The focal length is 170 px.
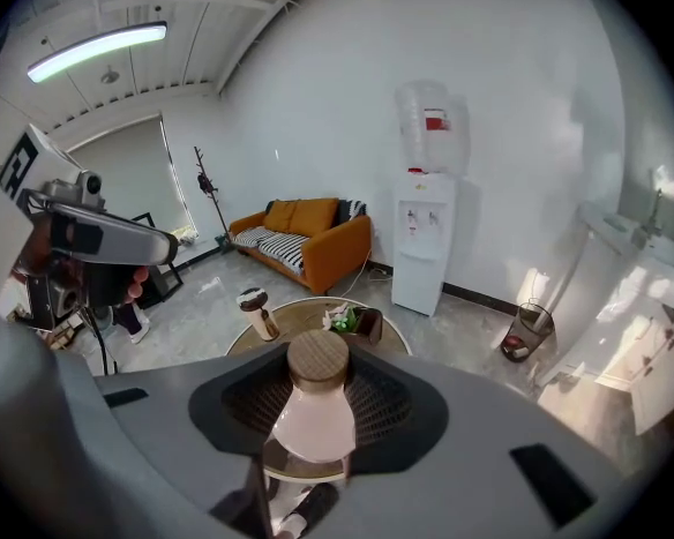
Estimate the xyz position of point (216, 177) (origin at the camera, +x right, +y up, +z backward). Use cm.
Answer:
(-195.8, 151.7, -224.8)

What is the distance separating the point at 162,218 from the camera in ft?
6.485

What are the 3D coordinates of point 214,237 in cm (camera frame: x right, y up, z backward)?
(-212.5, 55.4, -256.6)

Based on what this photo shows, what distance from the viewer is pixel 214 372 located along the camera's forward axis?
59 mm

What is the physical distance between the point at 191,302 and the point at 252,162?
213.3 centimetres

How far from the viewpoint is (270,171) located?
78.60 inches

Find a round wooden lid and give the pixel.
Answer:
(319,359)

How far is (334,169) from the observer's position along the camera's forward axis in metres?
1.403

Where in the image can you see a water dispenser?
(425,221)

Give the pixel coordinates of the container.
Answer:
[312, 416]

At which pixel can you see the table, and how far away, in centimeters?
(292,314), 69.1 centimeters

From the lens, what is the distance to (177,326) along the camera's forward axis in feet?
4.030

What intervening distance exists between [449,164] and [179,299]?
2.737 metres

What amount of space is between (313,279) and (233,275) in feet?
4.529

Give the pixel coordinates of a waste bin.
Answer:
[523, 329]

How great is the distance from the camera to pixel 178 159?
1811mm

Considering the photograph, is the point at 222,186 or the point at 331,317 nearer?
the point at 331,317

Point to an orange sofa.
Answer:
[301, 242]

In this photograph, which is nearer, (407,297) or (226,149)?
(407,297)

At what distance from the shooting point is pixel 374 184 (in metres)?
1.250

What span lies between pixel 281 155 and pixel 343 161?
919 mm

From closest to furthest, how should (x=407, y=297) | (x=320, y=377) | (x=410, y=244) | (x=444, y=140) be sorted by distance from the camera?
(x=320, y=377) → (x=444, y=140) → (x=410, y=244) → (x=407, y=297)

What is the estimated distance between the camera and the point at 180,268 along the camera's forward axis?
2.256 metres
